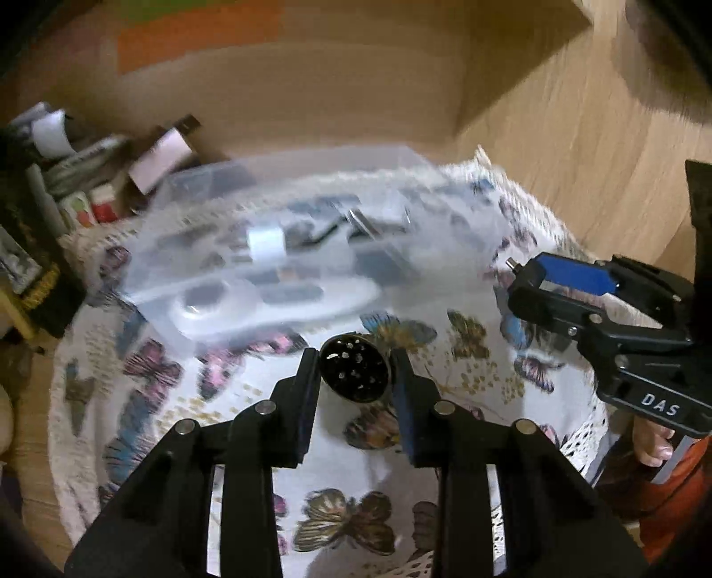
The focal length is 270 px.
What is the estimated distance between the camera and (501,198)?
1.212ft

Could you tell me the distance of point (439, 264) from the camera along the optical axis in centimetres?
18.9

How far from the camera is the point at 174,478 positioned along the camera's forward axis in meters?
0.044

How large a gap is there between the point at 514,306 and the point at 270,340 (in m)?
0.153

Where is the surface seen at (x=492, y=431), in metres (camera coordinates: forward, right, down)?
(0.067, 0.041, 0.043)

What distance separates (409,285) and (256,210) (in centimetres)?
19.7

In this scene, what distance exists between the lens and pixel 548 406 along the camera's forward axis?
0.156 m

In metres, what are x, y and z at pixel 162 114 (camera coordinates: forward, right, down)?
(0.218, -0.236, -0.211)

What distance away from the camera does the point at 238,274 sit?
0.415 ft

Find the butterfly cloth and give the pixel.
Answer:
(249,400)

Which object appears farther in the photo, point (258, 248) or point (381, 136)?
point (381, 136)

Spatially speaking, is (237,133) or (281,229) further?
(237,133)

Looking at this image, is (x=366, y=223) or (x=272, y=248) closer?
(x=272, y=248)

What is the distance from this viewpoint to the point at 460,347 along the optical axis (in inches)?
7.53

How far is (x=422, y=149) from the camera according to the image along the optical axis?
0.431 meters

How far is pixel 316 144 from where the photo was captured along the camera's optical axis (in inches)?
13.91

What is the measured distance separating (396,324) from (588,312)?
13.4 centimetres

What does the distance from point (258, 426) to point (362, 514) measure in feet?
0.316
